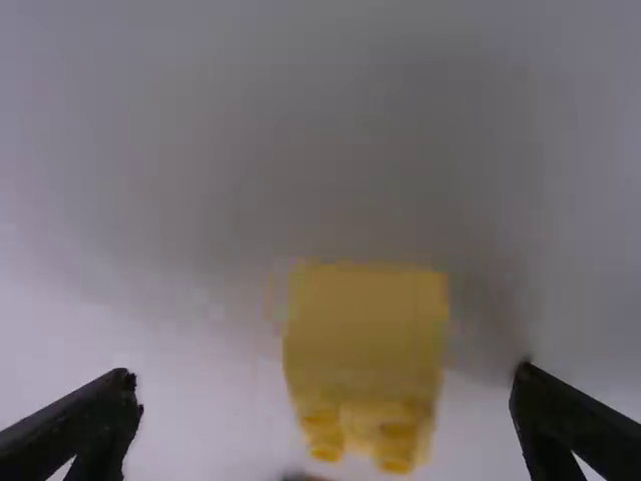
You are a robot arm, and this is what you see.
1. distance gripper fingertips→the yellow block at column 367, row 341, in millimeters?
Approximately 24 millimeters
